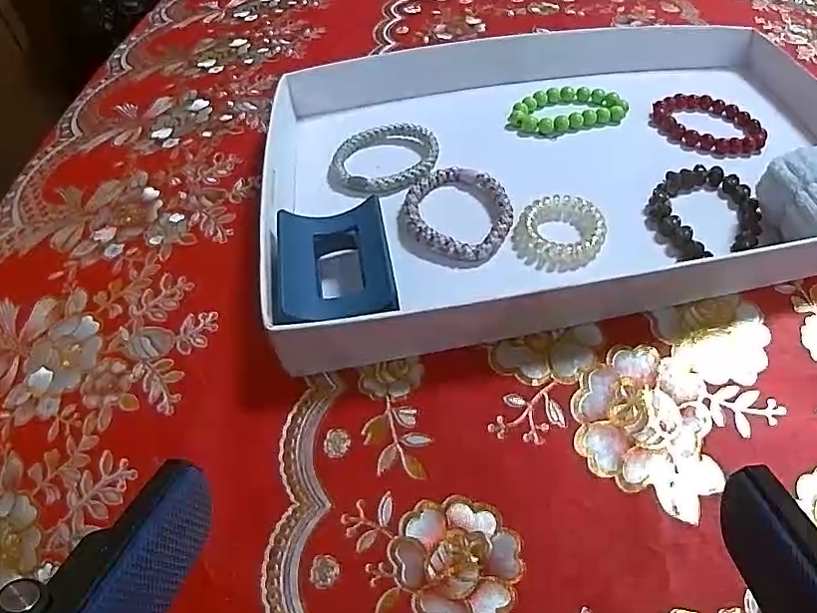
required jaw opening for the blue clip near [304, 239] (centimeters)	4.9
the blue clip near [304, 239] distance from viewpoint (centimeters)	26.5
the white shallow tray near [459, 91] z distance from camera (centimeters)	38.7
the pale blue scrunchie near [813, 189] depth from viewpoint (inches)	9.9
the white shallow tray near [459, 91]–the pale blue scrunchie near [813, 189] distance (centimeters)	23.1
